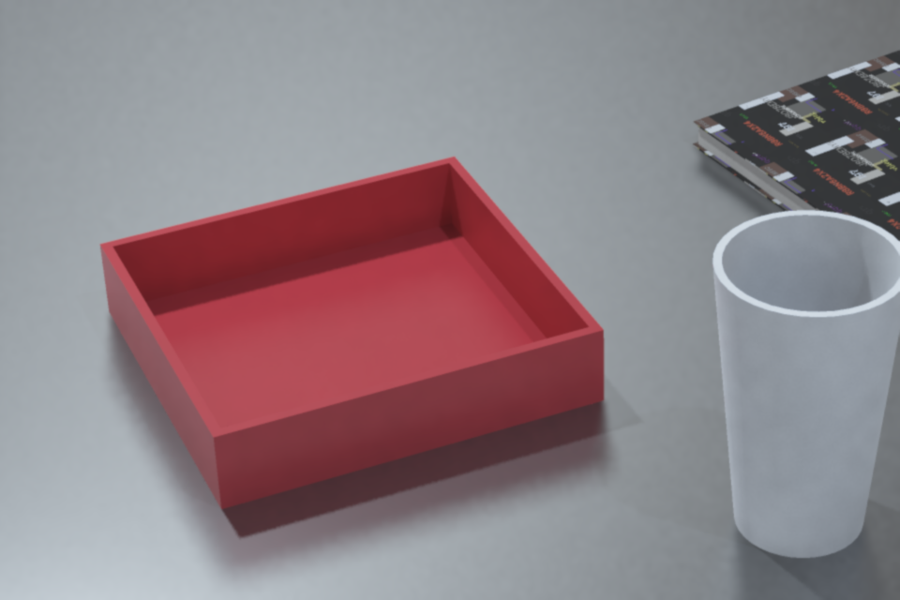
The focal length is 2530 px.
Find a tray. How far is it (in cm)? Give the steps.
Position in the image: (349, 328)
Opposite edges: (149, 379), (548, 266)
Span in pixels = √((548 − 149)² + (379 − 266)²) = 415 px
True span ≈ 16.4 cm
Distance from the camera = focal length × true span / span in pixels = 2530 × 16.4 / 415 = 100.0 cm
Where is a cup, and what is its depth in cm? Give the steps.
Position in the image: (805, 372)
Opposite edges: (806, 210), (806, 557)
Span in pixels = 557 − 210 = 347 px
True span ≈ 12.4 cm
Distance from the camera = focal length × true span / span in pixels = 2530 × 12.4 / 347 = 90.4 cm
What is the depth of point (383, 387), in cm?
94.2
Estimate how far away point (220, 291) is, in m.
1.056
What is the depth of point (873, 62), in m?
1.180
